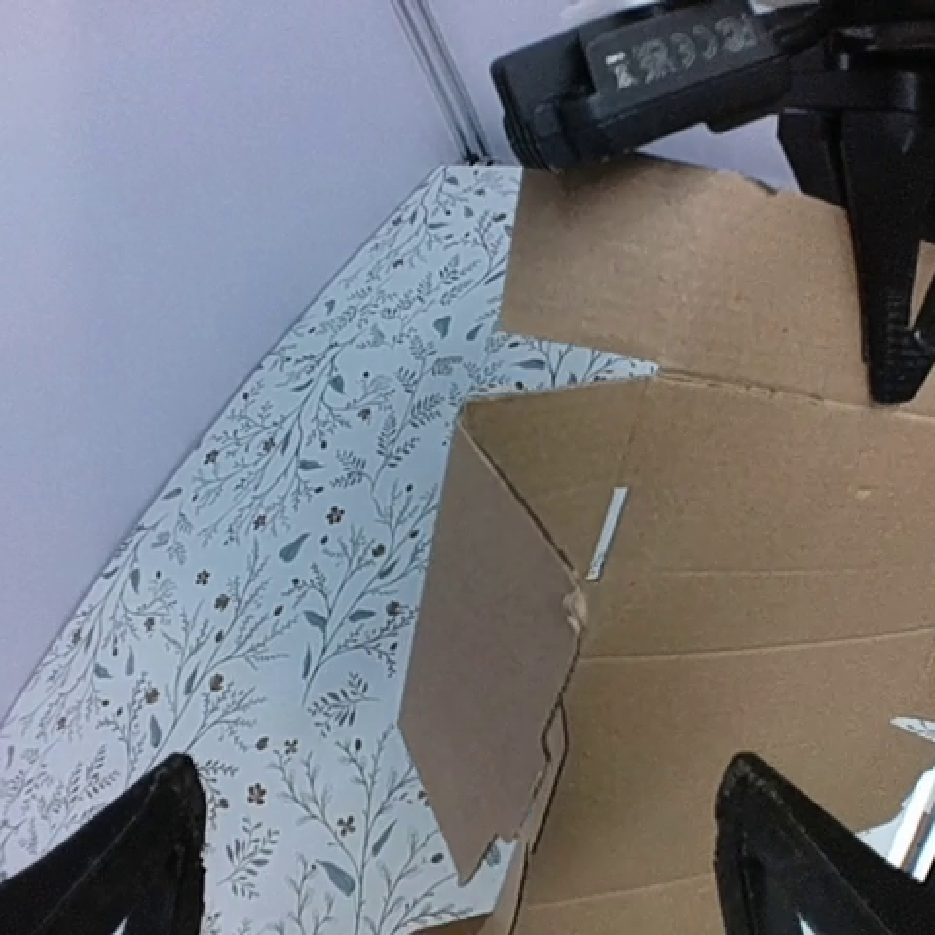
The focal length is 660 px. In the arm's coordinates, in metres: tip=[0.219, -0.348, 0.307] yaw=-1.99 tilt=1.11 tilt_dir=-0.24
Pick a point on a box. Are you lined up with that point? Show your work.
Box: at (706, 560)
Going straight down, the gripper lands at: (608, 849)
Error right in the image ≈ 0.048 m
Error up in the image ≈ 0.073 m
Image right, in the arm's axes = (cos(yaw), sin(yaw)) = (cos(-1.99), sin(-1.99)) = (-0.407, -0.913)
Image up, in the arm's axes = (-sin(yaw), cos(yaw)) = (0.913, -0.407)
Move = error right * image right + error up * image up = 0.048 * (-0.407, -0.913) + 0.073 * (0.913, -0.407) = (0.047, -0.074) m
Target = tip + move = (0.219, -0.348) + (0.047, -0.074) = (0.266, -0.422) m
Distance to move = sqrt(0.047^2 + (-0.074)^2) = 0.088 m
Lined up (within 0.02 m)? 0.088 >= 0.02, so no
